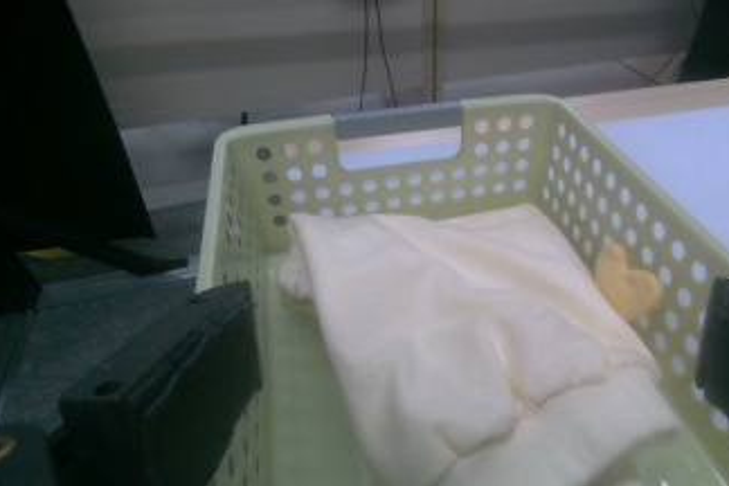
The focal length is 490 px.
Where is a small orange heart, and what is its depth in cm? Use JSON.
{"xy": [626, 282], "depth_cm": 23.8}
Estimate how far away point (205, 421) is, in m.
0.074
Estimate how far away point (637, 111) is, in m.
0.525
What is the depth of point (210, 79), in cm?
127.8
